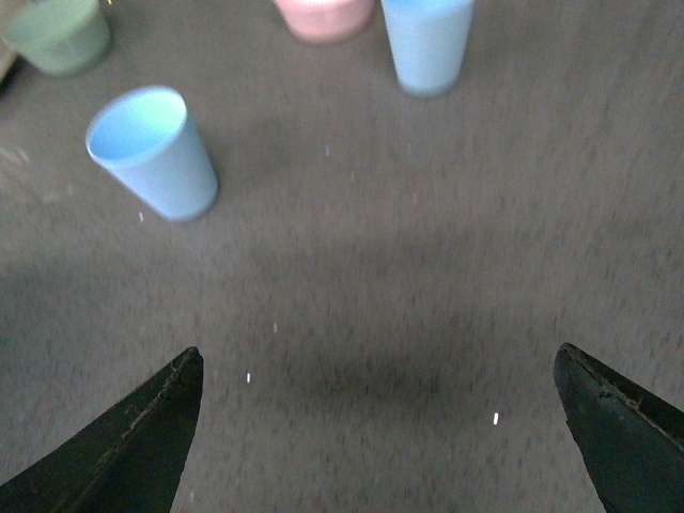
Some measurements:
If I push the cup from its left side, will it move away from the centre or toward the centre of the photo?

Toward the centre

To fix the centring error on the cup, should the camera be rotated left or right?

Left

